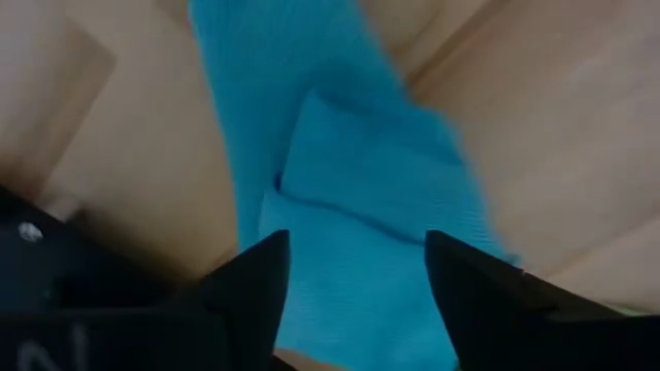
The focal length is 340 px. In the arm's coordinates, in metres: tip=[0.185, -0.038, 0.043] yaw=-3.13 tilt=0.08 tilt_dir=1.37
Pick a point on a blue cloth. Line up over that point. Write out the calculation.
Blue cloth: at (326, 130)
Spot straight below the gripper: (357, 188)
Offset right in the picture ≈ -0.014 m
Offset up in the picture ≈ 0.027 m
Picture right, in the arm's axes = (cos(yaw), sin(yaw)) = (cos(-3.13), sin(-3.13)) = (-1.000, -0.012)
Picture up, in the arm's axes = (-sin(yaw), cos(yaw)) = (0.012, -1.000)
Move = offset right × picture right + offset up × picture up = -0.014 × (-1.000, -0.012) + 0.027 × (0.012, -1.000) = (0.014, -0.027) m
New position = tip + move = (0.185, -0.038) + (0.014, -0.027) = (0.199, -0.065) m
Length of the move = √(0.014² + (-0.027)²) = 0.030 m
Lined up before moving (within 0.02 m)? 0.030 ≥ 0.02, so no
